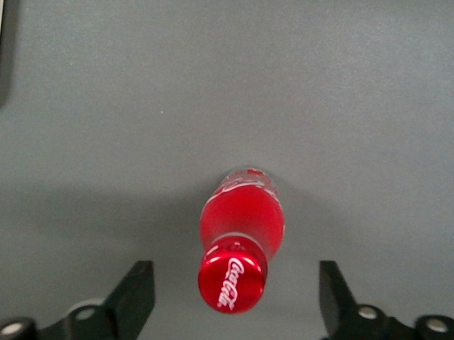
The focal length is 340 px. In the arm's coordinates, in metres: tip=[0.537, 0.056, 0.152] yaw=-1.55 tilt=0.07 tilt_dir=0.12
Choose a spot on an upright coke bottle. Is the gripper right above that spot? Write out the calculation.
Upright coke bottle: pixel (238, 248)
Where the gripper would land: (232, 271)
Error right in the picture: about 0.003 m
Error up in the picture: about 0.011 m
Picture right, in the arm's axes = (cos(yaw), sin(yaw)) = (cos(-1.55), sin(-1.55)) = (0.021, -1.000)
Picture up, in the arm's axes = (-sin(yaw), cos(yaw)) = (1.000, 0.021)
Move = error right * picture right + error up * picture up = 0.003 * (0.021, -1.000) + 0.011 * (1.000, 0.021) = (0.011, -0.003) m
New position = tip + move = (0.537, 0.056) + (0.011, -0.003) = (0.548, 0.053) m
Distance to move = sqrt(0.011^2 + (-0.003)^2) = 0.011 m
Lined up (within 0.02 m)? 0.011 < 0.02, so yes
